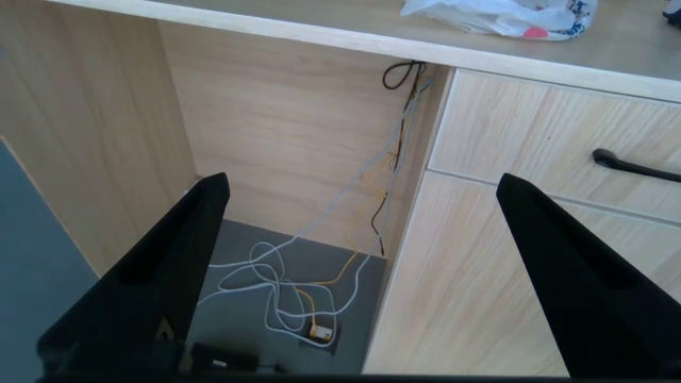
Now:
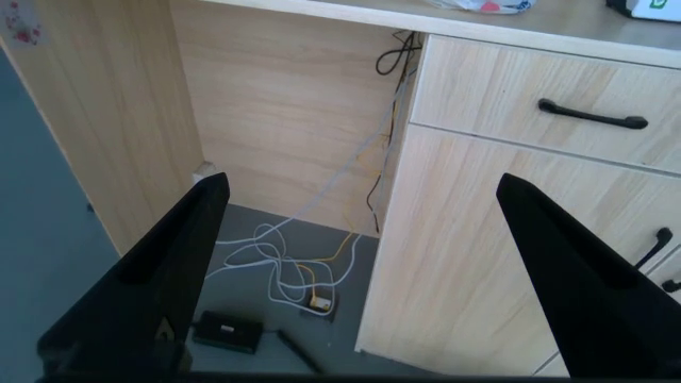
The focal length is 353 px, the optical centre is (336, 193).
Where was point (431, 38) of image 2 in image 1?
[458, 72]
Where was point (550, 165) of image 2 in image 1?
[600, 223]
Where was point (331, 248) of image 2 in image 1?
[333, 270]
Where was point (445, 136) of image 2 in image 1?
[470, 186]
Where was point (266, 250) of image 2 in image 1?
[263, 272]
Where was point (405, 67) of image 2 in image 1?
[416, 82]
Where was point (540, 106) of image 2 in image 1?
[595, 159]
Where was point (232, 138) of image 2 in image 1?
[227, 153]
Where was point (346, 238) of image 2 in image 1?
[349, 260]
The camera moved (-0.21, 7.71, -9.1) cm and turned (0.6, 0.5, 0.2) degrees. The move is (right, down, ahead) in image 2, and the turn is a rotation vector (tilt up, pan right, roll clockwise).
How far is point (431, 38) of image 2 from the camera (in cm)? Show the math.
Same point in image 1: (458, 72)
Lens distortion: small
Corrected for the turn = (458, 72) rotated by (-0.6, -0.5, -0.2) degrees = (454, 76)
Parallax in y = 76 − 38 = 38 px
Pixels from centre = 76 − 193 = -117 px
Depth = (focal length × move down − pixels from centre × move ahead) / parallax = (353 × 7.71 − (-117) × (-9.1)) / 38 = (2721.63 − 1064.7) / 38 = 1656.93 / 38 = 43.6 cm
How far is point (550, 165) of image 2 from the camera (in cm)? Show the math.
Same point in image 1: (600, 223)
Lens distortion: small
Corrected for the turn = (600, 223) rotated by (-0.6, -0.5, -0.2) degrees = (596, 226)
Parallax in y = 226 − 165 = 61 px
Pixels from centre = 226 − 193 = 33 px
Depth = (focal length × move down − pixels from centre × move ahead) / parallax = (353 × 7.71 − 33 × (-9.1)) / 61 = (2721.63 − (-300.3)) / 61 = 3021.93 / 61 = 49.5 cm
